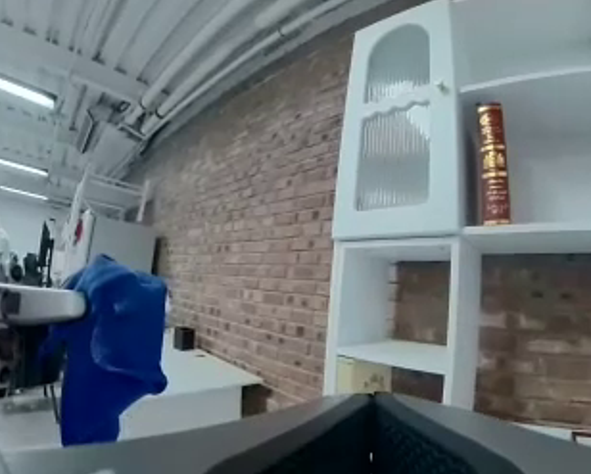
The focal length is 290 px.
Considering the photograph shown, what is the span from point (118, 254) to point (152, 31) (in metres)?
1.799

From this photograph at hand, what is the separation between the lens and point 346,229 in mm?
659

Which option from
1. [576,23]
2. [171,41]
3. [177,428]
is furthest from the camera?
[171,41]

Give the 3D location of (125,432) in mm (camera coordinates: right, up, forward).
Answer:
(-598, -620, 832)

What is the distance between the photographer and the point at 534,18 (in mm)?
508

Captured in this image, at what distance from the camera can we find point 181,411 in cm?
98.0

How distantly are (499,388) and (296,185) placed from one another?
1.131 meters

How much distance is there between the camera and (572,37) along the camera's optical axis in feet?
1.615

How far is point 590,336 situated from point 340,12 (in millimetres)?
1842

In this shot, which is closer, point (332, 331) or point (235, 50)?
point (332, 331)

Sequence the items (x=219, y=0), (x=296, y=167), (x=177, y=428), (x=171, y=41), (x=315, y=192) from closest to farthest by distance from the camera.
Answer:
(x=177, y=428) → (x=315, y=192) → (x=296, y=167) → (x=219, y=0) → (x=171, y=41)

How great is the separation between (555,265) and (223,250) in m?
1.585

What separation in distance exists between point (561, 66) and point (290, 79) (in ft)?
4.559

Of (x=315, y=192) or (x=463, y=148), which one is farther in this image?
(x=315, y=192)

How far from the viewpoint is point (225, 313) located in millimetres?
1582

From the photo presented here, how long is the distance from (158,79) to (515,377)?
9.318ft

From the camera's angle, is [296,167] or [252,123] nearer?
[296,167]

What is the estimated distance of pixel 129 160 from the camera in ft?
12.705

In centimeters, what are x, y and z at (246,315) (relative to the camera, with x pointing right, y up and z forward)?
(-24.9, -38.3, 143.8)

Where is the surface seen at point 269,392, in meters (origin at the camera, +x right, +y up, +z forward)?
(-0.139, -0.681, 1.217)

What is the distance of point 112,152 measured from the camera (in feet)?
12.845

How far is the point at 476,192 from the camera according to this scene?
513 mm

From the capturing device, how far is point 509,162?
62.8 centimetres
